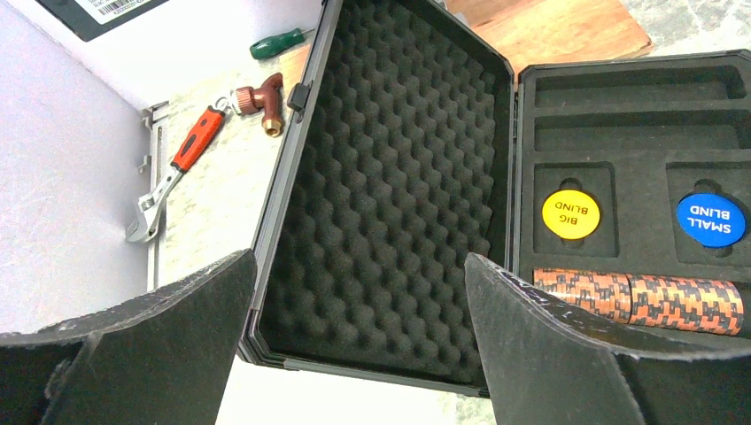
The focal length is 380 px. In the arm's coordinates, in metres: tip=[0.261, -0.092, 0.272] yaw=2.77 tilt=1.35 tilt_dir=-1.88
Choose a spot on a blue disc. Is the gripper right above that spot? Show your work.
Blue disc: at (710, 216)
Spot straight below the gripper: (415, 324)
Gap right in the picture ≈ 0.241 m
Gap up in the picture ≈ 0.092 m
Picture right, in the arm's axes = (cos(yaw), sin(yaw)) = (cos(2.77), sin(2.77)) = (-0.932, 0.363)
Picture up, in the arm's axes = (-sin(yaw), cos(yaw)) = (-0.363, -0.932)
Move = gap right × picture right + gap up × picture up = 0.241 × (-0.932, 0.363) + 0.092 × (-0.363, -0.932) = (-0.258, 0.002) m
Target = tip + move = (0.261, -0.092) + (-0.258, 0.002) = (0.003, -0.090) m
Length of the move = √((-0.258)² + 0.002²) = 0.258 m
Lined up (within 0.02 m)? 0.258 ≥ 0.02, so no
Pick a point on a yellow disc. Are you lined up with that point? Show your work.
Yellow disc: at (569, 207)
Spot straight below the gripper: (415, 324)
Gap right in the picture ≈ 0.137 m
Gap up in the picture ≈ 0.112 m
Picture right, in the arm's axes = (cos(yaw), sin(yaw)) = (cos(2.77), sin(2.77)) = (-0.932, 0.363)
Picture up, in the arm's axes = (-sin(yaw), cos(yaw)) = (-0.363, -0.932)
Move = gap right × picture right + gap up × picture up = 0.137 × (-0.932, 0.363) + 0.112 × (-0.363, -0.932) = (-0.168, -0.055) m
Target = tip + move = (0.261, -0.092) + (-0.168, -0.055) = (0.093, -0.147) m
Length of the move = √((-0.168)² + (-0.055)²) = 0.177 m
Lined up (within 0.02 m)? 0.177 ≥ 0.02, so no
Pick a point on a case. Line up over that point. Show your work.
Case: at (434, 145)
Spot straight below the gripper: (415, 324)
Gap right in the picture ≈ 0.021 m
Gap up in the picture ≈ 0.153 m
Picture right, in the arm's axes = (cos(yaw), sin(yaw)) = (cos(2.77), sin(2.77)) = (-0.932, 0.363)
Picture up, in the arm's axes = (-sin(yaw), cos(yaw)) = (-0.363, -0.932)
Move = gap right × picture right + gap up × picture up = 0.021 × (-0.932, 0.363) + 0.153 × (-0.363, -0.932) = (-0.075, -0.135) m
Target = tip + move = (0.261, -0.092) + (-0.075, -0.135) = (0.186, -0.227) m
Length of the move = √((-0.075)² + (-0.135)²) = 0.154 m
Lined up already (within 0.02 m)? 0.154 ≥ 0.02, so no
